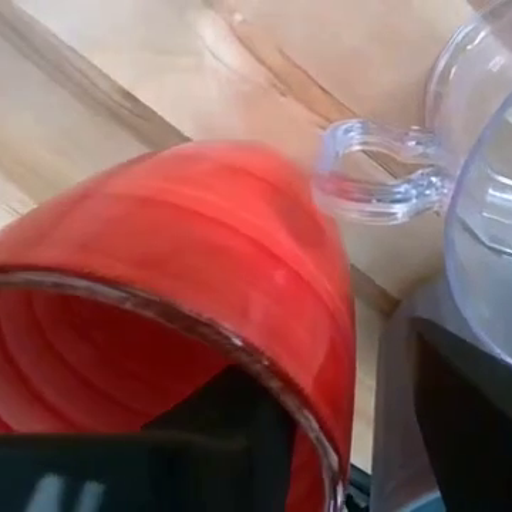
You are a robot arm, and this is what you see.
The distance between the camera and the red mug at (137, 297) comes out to 65 millimeters.
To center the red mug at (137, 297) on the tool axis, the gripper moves 36 millimeters to the left and 27 millimeters up.
